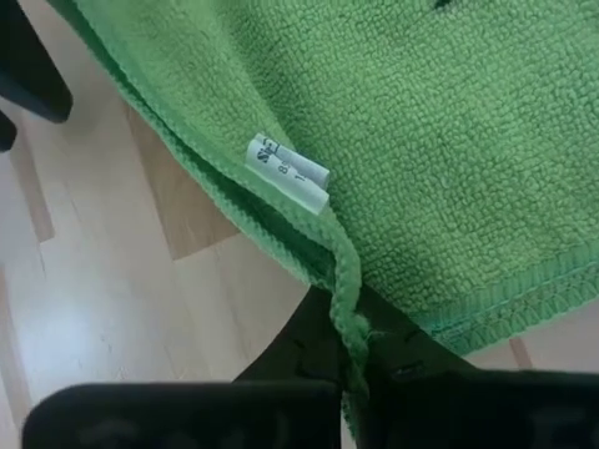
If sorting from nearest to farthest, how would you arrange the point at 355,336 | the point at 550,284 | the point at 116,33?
the point at 355,336
the point at 550,284
the point at 116,33

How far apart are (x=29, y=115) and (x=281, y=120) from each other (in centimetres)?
10.1

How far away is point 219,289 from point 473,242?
74mm

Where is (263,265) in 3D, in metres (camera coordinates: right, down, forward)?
(-0.011, 0.012, 0.121)

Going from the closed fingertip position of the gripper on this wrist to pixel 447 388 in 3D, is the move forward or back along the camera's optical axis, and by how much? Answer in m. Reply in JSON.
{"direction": "back", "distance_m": 0.064}

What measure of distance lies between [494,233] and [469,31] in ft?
0.175

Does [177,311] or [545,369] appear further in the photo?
[177,311]

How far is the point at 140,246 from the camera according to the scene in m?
0.133

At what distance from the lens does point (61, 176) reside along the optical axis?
14.2 centimetres

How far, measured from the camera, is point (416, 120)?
0.352ft

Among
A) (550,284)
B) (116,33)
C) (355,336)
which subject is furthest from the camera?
(116,33)

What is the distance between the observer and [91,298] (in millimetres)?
137

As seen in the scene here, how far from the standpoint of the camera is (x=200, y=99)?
0.120 metres

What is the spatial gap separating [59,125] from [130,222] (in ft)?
0.155

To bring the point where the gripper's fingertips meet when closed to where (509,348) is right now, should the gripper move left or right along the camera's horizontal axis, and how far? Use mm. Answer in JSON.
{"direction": "right", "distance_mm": 46}

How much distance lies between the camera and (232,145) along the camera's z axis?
117mm

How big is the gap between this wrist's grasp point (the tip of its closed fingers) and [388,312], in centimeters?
2.7

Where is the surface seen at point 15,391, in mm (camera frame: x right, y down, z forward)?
(-105, 62, 146)

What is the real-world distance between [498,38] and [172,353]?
0.130 metres

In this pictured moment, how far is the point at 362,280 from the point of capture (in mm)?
107

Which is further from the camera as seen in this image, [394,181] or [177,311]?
[177,311]

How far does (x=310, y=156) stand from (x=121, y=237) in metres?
0.070

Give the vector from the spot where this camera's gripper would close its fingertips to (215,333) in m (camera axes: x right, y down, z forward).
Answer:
(-0.034, 0.014, 0.015)

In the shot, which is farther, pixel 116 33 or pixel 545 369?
pixel 116 33

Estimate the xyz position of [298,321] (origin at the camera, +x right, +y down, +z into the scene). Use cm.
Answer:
(0.0, 1.9, 7.9)

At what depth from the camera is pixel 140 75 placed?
0.123 meters

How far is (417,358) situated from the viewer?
2.54 inches
